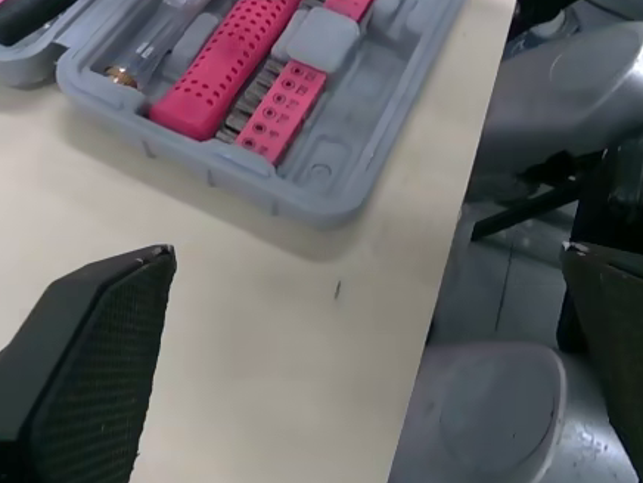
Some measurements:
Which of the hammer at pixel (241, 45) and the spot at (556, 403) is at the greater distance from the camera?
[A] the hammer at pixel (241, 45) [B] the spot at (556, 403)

B

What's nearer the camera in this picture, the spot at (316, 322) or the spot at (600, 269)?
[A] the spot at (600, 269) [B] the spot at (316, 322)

A

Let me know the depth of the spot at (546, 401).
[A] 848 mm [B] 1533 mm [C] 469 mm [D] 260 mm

D

